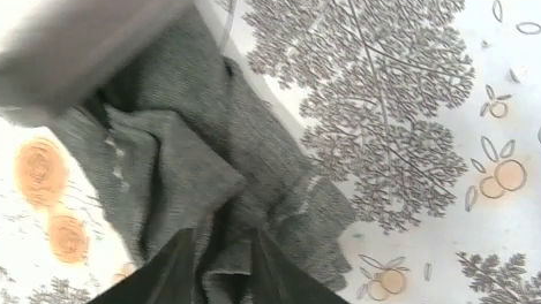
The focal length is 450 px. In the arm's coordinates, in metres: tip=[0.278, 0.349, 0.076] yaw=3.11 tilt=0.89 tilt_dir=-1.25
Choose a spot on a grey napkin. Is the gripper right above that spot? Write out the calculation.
Grey napkin: pixel (190, 152)
Going straight down, the gripper lands at: (262, 222)
Gap right in the image ≈ -0.026 m
Gap up in the image ≈ 0.028 m
Image right, in the arm's axes = (cos(yaw), sin(yaw)) = (cos(3.11), sin(3.11)) = (-1.000, 0.032)
Image up, in the arm's axes = (-sin(yaw), cos(yaw)) = (-0.032, -1.000)
Move = gap right × image right + gap up × image up = -0.026 × (-1.000, 0.032) + 0.028 × (-0.032, -1.000) = (0.025, -0.029) m
Target = tip + move = (0.278, 0.349) + (0.025, -0.029) = (0.303, 0.320) m
Length of the move = √(0.025² + (-0.029)²) = 0.038 m
Lined up (within 0.02 m)? 0.038 ≥ 0.02, so no
